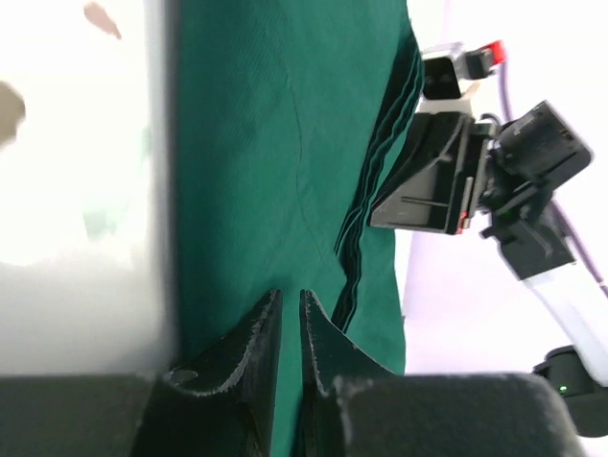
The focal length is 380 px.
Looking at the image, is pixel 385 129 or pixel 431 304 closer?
pixel 385 129

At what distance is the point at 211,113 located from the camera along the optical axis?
0.099m

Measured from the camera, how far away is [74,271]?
2.68 inches

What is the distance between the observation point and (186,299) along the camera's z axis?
106mm

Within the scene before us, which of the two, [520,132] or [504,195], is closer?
[520,132]

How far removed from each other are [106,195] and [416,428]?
67mm

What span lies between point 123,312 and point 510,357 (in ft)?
3.163

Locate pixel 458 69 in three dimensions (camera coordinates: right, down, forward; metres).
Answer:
(0.131, -0.134, 0.311)

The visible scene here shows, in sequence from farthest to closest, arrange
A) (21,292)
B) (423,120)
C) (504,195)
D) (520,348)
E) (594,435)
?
(520,348), (594,435), (504,195), (423,120), (21,292)

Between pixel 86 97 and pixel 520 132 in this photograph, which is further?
pixel 520 132

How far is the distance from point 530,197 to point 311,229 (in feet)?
0.983

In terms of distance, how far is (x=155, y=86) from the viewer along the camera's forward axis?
80 mm

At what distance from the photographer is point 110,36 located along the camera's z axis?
0.067 m

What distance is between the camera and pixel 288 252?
6.07 inches

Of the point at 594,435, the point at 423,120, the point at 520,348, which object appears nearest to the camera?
the point at 423,120

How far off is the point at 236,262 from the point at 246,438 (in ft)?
0.199

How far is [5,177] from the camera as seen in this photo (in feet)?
0.181

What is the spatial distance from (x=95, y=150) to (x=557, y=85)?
2.513 feet

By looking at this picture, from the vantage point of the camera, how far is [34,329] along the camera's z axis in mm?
63

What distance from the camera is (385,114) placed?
241mm

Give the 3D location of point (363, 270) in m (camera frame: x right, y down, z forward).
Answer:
(0.042, 0.029, 0.259)

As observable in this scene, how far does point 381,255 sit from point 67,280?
25.1 cm

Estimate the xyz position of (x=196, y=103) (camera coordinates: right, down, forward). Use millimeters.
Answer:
(-27, -32, 95)
